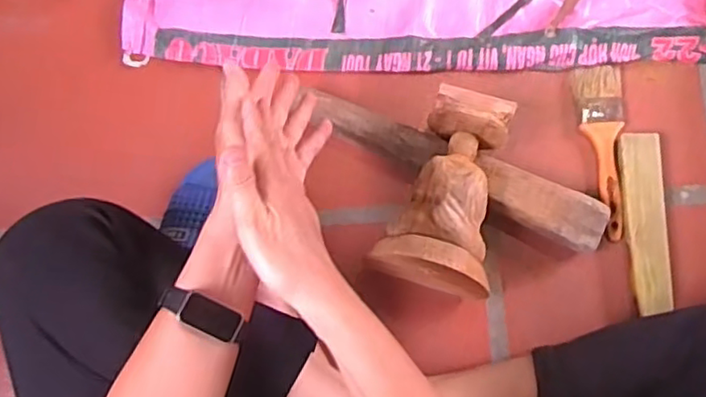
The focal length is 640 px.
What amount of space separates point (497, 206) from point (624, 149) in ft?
0.477

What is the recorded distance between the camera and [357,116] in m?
0.629

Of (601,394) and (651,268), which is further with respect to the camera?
(651,268)

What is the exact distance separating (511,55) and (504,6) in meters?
0.063

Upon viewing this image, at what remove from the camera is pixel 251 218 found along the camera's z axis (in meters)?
0.424

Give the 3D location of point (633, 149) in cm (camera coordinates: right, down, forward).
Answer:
(28.3, -4.9, 63.5)

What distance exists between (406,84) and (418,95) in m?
0.017

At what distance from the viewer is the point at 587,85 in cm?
66.1

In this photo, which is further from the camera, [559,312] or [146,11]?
[146,11]

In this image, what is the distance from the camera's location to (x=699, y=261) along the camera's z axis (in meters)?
0.629

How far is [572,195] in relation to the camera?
2.008 feet

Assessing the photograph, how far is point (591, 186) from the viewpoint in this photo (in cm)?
64.4

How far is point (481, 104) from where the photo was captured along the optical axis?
0.584 metres

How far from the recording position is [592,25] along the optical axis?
2.198 feet

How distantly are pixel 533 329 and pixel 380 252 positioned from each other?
179 mm

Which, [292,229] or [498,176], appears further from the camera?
[498,176]

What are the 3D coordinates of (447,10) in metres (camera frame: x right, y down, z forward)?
(0.103, -0.205, 0.696)

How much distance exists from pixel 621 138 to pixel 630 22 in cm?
13.1

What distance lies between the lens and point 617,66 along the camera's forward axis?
2.185 feet

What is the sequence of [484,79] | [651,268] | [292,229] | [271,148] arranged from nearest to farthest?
[292,229] → [271,148] → [651,268] → [484,79]

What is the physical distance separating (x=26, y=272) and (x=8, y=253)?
0.019m

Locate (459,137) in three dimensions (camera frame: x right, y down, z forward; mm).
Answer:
(102, -58, 604)

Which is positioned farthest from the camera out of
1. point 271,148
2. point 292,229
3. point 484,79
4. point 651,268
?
point 484,79
